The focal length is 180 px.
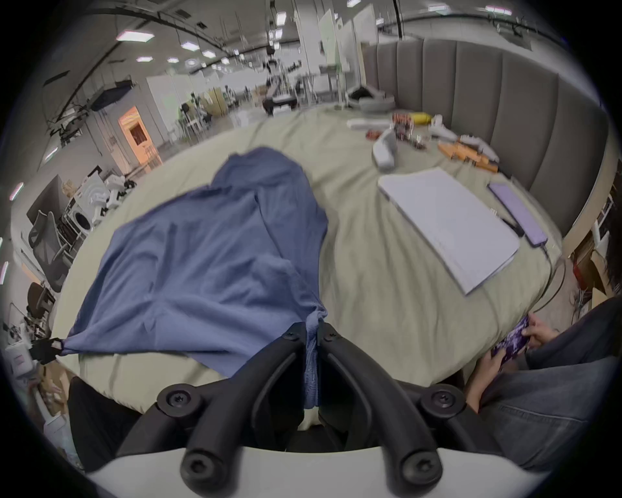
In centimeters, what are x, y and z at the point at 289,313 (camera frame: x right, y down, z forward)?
(-2.1, 6.2, 16.9)

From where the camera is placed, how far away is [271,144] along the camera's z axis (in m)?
0.478

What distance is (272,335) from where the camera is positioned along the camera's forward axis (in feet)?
0.507

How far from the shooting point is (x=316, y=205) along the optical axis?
25.5 centimetres

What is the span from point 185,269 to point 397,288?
11.08 inches

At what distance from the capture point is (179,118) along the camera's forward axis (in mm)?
4002

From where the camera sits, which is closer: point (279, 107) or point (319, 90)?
point (279, 107)

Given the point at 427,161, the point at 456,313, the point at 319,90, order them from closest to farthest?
the point at 456,313 → the point at 427,161 → the point at 319,90

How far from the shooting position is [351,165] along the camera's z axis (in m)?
0.331

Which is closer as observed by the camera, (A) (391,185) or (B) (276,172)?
(A) (391,185)

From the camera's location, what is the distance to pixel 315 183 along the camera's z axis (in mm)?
307

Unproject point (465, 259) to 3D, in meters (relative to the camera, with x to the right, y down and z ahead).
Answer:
(0.184, 0.012, 0.169)

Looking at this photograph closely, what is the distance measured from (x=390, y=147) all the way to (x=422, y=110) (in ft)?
1.385

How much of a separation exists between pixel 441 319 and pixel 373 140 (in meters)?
0.433

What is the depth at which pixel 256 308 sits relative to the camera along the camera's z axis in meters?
0.176

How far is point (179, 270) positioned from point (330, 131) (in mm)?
518

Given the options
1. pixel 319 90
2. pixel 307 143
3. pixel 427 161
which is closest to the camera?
pixel 427 161

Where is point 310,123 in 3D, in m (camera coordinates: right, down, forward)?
(0.000, -0.449, 0.561)

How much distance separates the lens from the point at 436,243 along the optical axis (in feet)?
0.630

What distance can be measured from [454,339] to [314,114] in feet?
2.828

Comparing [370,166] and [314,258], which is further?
[370,166]

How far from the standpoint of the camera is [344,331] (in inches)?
6.22

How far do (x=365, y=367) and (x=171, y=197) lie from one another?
0.569 m
